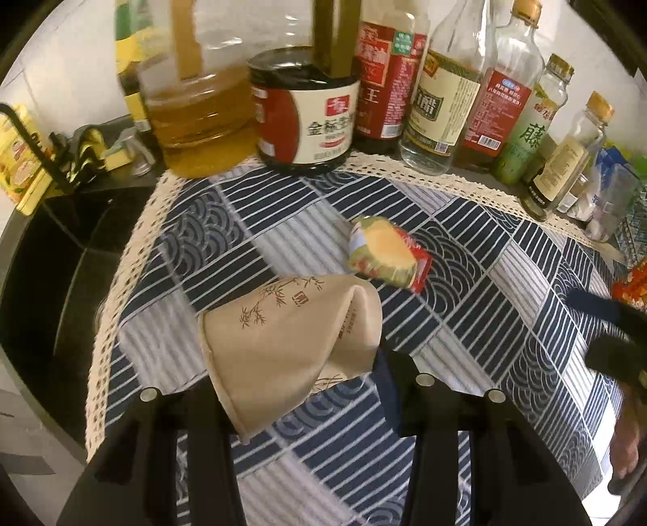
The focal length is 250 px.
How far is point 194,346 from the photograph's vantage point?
0.522 ft

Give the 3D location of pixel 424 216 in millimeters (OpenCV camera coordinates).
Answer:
(95, -51, 221)

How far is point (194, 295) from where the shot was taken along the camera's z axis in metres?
0.176

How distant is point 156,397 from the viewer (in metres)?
0.064

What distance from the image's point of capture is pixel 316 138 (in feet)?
0.637

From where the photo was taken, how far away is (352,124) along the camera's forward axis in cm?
20.8

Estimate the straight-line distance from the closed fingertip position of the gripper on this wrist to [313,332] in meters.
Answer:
0.040

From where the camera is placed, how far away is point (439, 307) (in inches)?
7.15

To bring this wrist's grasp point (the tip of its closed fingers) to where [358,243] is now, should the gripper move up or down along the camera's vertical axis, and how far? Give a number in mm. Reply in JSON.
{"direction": "up", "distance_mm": 54}

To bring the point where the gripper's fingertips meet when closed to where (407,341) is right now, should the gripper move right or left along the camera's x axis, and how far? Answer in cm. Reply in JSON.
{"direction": "right", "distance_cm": 6.0}

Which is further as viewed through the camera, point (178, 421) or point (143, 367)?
point (143, 367)

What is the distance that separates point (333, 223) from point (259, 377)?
15.6 centimetres

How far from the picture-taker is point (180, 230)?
0.198 m

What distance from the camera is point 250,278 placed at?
0.609ft

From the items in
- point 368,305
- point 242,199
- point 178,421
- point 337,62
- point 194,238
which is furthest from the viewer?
point 242,199

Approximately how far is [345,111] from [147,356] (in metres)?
0.257

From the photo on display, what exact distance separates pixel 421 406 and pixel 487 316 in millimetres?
156

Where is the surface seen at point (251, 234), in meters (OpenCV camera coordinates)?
(-0.062, -0.030, 0.203)

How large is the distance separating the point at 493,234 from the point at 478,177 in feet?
0.297

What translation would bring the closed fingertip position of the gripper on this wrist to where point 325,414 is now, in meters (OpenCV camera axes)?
(0.001, 0.060, 0.015)

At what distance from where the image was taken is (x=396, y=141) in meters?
0.245

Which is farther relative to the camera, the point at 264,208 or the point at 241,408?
the point at 264,208

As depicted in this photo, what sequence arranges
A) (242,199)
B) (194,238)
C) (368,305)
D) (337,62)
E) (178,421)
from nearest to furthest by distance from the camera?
(178,421), (368,305), (337,62), (194,238), (242,199)

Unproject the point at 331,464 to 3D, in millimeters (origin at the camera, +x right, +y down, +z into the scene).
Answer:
(4, 128, 129)

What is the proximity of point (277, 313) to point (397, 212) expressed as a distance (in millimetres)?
167

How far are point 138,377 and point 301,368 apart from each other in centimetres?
15.5

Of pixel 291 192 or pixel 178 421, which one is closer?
pixel 178 421
